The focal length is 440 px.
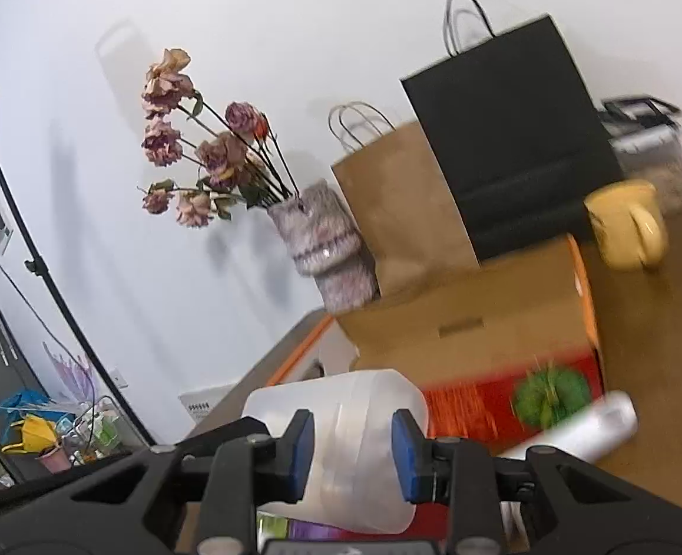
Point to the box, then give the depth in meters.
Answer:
[469,316], 0.512 meters

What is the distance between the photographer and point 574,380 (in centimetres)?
25.5

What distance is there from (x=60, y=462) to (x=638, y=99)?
283.2cm

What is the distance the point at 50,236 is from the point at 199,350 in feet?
2.738

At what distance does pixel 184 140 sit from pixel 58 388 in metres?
2.037

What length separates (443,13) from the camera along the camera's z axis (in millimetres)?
619

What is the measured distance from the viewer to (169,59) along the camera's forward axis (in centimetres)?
54.3

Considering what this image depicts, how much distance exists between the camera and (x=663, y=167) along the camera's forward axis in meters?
0.480

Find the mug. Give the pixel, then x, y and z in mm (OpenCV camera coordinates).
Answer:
[628,225], at (323, -67, 419)

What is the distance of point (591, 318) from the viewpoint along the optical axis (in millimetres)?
270

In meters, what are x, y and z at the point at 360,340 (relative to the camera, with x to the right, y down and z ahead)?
(0.027, 0.086, 0.593)

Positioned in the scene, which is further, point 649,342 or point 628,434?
point 649,342

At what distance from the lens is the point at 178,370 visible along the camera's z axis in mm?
1402

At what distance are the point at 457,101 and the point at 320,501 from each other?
23.05 inches

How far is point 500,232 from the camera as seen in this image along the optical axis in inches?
24.73

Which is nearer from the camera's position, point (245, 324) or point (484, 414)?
point (484, 414)

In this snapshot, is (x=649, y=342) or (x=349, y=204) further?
(x=349, y=204)

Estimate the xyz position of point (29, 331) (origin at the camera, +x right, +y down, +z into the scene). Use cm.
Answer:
(-179.5, 26.6, 204.8)

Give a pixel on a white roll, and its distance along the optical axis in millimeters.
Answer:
(598, 425), 238 millimeters

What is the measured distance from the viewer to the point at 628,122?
481mm
